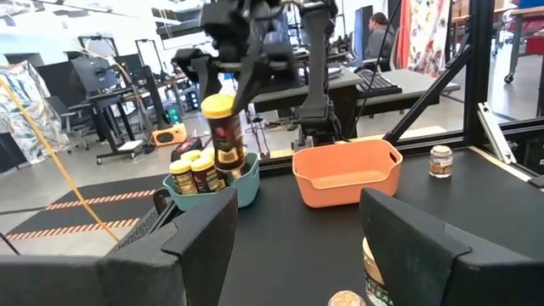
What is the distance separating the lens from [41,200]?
3150mm

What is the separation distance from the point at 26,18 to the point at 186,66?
18.252 feet

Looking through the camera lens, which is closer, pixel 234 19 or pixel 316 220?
pixel 234 19

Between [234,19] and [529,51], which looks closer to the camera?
[234,19]

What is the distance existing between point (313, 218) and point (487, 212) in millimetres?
290

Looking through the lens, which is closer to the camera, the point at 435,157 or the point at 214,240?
the point at 214,240

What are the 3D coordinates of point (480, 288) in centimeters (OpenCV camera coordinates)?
(3.9, 2.5, 5.2)

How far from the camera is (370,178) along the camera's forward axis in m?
0.614

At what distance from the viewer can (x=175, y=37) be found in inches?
187.65

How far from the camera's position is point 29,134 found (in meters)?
4.536

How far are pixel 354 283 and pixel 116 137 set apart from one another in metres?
4.468

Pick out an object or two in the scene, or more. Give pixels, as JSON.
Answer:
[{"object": "person", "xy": [376, 30]}]

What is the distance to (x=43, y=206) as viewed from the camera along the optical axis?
2.978 meters

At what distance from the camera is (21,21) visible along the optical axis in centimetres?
414.9

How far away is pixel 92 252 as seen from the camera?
2.035 meters

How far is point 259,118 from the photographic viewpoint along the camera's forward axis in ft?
3.880

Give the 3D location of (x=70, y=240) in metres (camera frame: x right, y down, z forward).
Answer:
(-1.657, 0.695, 2.220)

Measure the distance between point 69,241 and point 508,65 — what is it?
19.346 ft
